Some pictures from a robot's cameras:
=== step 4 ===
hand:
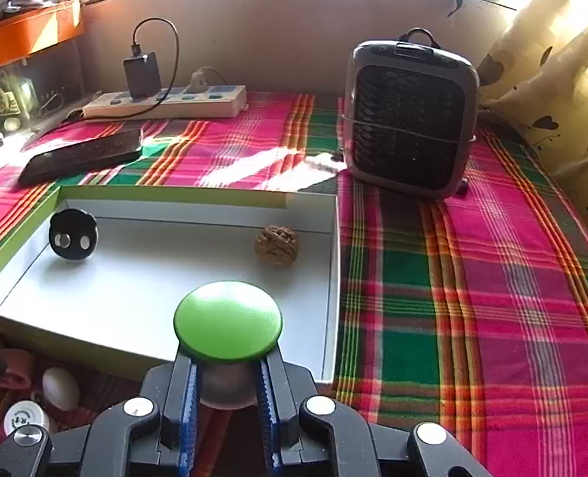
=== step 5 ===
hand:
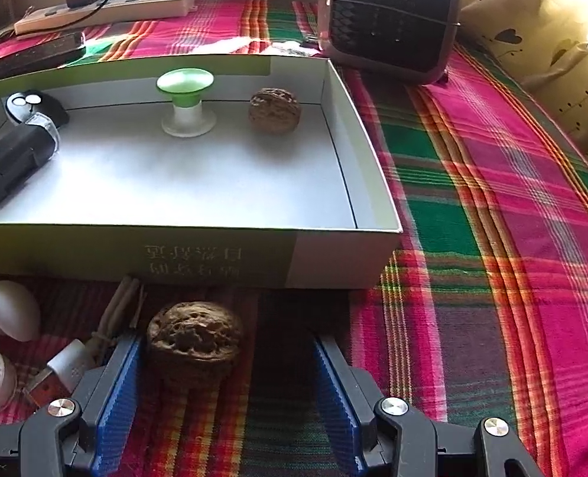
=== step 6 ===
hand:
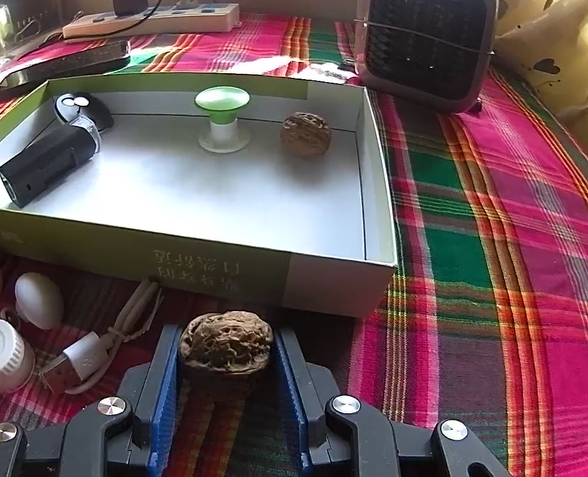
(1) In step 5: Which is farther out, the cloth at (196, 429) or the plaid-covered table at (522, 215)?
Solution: plaid-covered table
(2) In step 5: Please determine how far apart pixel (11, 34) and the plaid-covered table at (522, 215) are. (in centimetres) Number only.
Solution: 65.7
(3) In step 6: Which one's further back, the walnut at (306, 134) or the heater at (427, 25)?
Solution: heater
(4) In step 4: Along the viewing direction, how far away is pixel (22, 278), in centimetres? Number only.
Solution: 22.9
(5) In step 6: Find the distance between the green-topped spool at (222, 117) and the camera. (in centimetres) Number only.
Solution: 20.2
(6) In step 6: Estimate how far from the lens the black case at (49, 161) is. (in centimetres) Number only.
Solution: 17.0
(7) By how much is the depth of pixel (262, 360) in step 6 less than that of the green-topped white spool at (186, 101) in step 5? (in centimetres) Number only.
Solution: 8.1
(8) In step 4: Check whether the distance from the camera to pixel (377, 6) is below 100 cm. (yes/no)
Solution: yes
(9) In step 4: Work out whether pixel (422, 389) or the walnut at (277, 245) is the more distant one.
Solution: walnut at (277, 245)
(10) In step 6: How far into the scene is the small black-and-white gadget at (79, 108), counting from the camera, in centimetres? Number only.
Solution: 21.1
